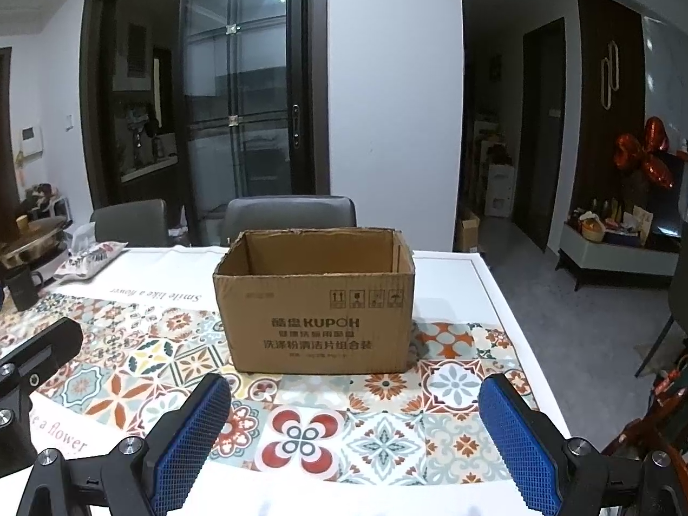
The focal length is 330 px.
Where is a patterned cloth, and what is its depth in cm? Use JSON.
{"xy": [411, 426], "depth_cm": 35.6}
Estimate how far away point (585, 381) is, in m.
1.281
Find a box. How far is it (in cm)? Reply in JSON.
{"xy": [306, 301], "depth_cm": 37.3}
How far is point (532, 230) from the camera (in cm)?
293.1
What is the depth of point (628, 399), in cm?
112.5
